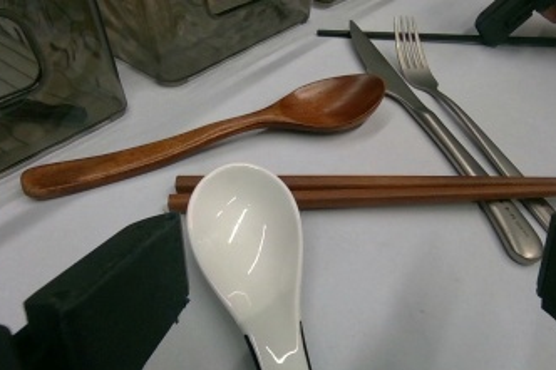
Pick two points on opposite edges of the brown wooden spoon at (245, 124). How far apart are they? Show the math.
Physical size: about 18.0 cm
Endpoints: (21, 177), (383, 93)
Size in pixels = sqrt((383 - 21)^2 + (177 - 93)^2) = 372 px
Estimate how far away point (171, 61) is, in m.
0.20
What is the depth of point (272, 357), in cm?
11.1
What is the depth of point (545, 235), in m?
0.18
